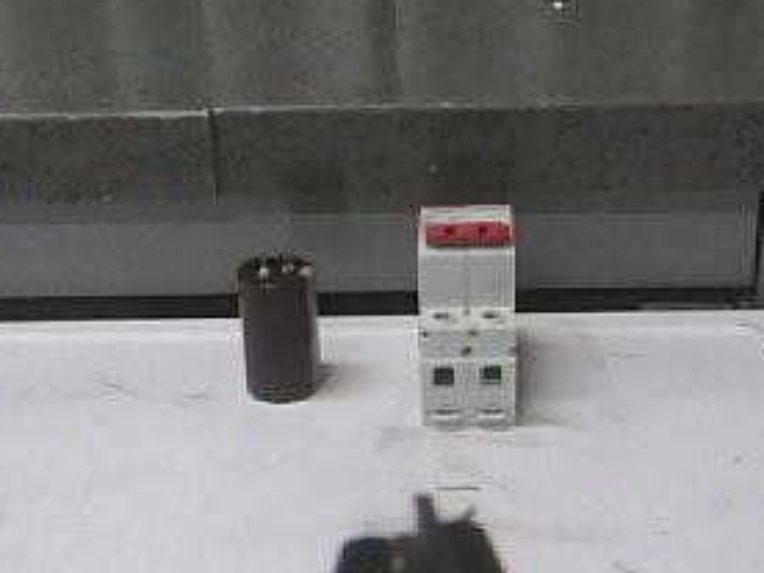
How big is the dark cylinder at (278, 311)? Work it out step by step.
Real span ≈ 5.7 cm
Opposite edges: (278, 256), (278, 402)
Span in the image = 402 - 256 = 146 px
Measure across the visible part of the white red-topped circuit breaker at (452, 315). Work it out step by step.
Real span ≈ 3.4 cm
Opposite edges: (419, 315), (513, 315)
Span in the image = 513 - 419 = 94 px
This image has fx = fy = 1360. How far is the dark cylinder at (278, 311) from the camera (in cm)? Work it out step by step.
Distance from the camera = focal length * real span / span in the image = 1360 * 5.7 / 146 = 53.1 cm
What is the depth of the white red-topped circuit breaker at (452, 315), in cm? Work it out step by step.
Distance from the camera = focal length * real span / span in the image = 1360 * 3.4 / 94 = 49.2 cm
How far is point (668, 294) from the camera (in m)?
0.598
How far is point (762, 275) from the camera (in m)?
0.589
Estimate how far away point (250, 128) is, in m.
0.560
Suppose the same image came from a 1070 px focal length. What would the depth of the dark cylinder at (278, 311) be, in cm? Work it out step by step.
Distance from the camera = focal length * real span / span in the image = 1070 * 5.7 / 146 = 41.8 cm
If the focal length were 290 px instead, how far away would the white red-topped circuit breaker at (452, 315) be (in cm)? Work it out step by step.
Distance from the camera = focal length * real span / span in the image = 290 * 3.4 / 94 = 10.5 cm
